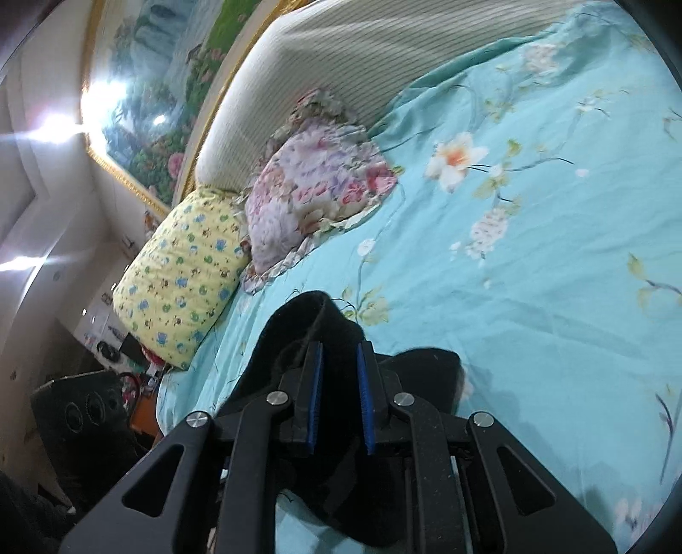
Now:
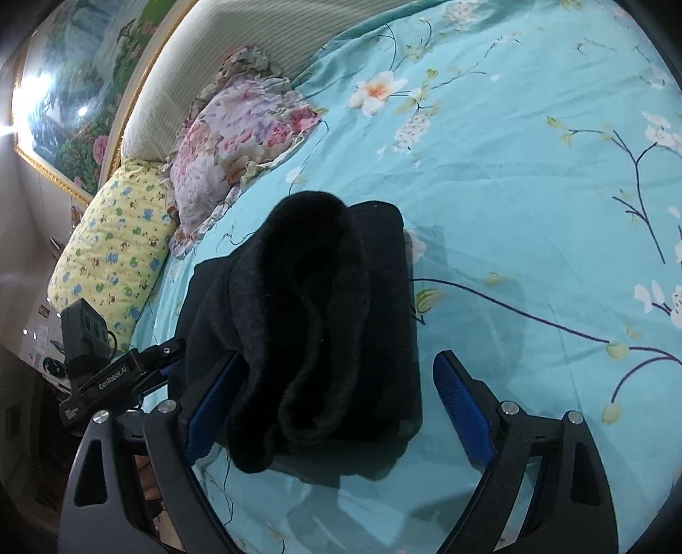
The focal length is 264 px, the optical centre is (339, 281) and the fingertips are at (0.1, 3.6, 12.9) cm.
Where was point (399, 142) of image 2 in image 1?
[474, 243]
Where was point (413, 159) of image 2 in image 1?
[483, 277]
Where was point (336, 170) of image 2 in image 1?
[407, 260]
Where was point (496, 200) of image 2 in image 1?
[551, 367]
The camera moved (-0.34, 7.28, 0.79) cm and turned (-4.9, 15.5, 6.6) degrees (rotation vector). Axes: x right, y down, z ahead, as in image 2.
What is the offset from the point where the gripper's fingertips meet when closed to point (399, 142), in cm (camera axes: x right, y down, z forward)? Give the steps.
Same point in image 1: (474, 243)
Lens distortion: too large to triangulate
Depth ≈ 22.7 cm
Right of the camera ≈ 5.9 cm
Down from the camera ≈ -13.5 cm
From the fingertips = (right, down, depth) − fingertips = (5.9, -13.5, 22.7) − (0.1, 3.6, 12.9) = (5.8, -17.1, 9.8) cm
Between the fingers? no
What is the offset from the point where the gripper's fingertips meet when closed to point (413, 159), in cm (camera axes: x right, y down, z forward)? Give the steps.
Same point in image 1: (483, 277)
Lens distortion: too large to triangulate
Depth ≈ 20.0 cm
Right of the camera ≈ 6.3 cm
Down from the camera ≈ -10.3 cm
From the fingertips = (right, down, depth) − fingertips = (6.3, -10.3, 20.0) − (0.1, 3.6, 12.9) = (6.2, -13.9, 7.1) cm
Between the fingers? no
